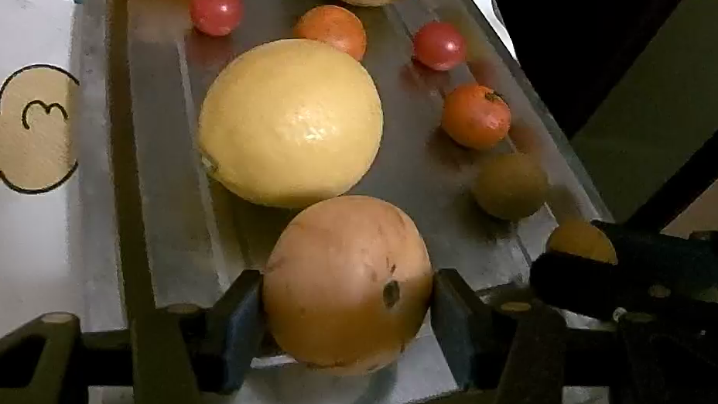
**Grasp planning: width of the tan round fruit located at (x=349, y=272)?**
4.2 cm

**Do you think the metal tray or the tan round fruit located at (x=349, y=272) is closer to the camera?**
The tan round fruit

**how far away is the yellow-green fruit located at (x=512, y=186) from the tan round fruit located at (x=349, y=272)**
11.0 cm

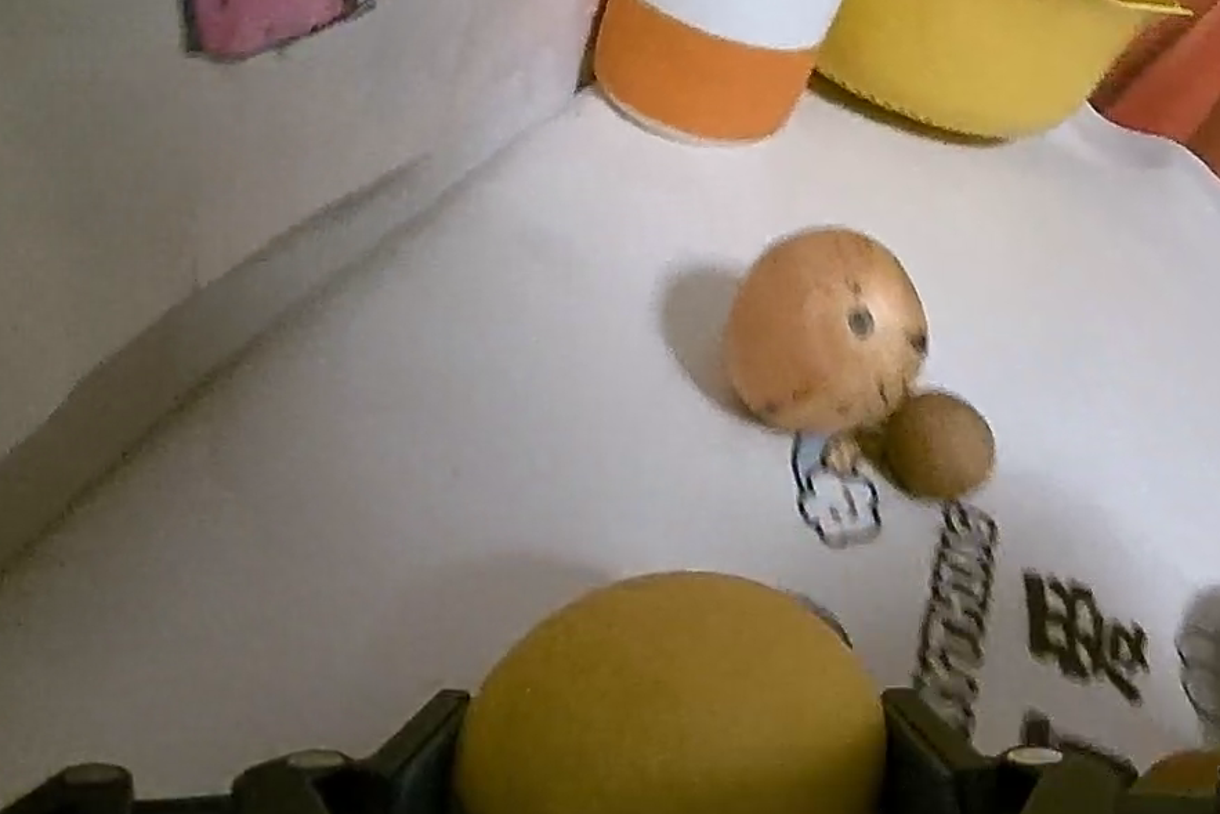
**Grasp planning: width of the speckled fruit located at (x=829, y=319)?**
4.9 cm

**Do you think the yellow bowl located at (x=952, y=32) or the large yellow fruit located at (x=668, y=762) is closer to the camera?**
The large yellow fruit

**how far away is the large yellow fruit located at (x=668, y=762) from the speckled fruit located at (x=829, y=319)**
13.6 cm

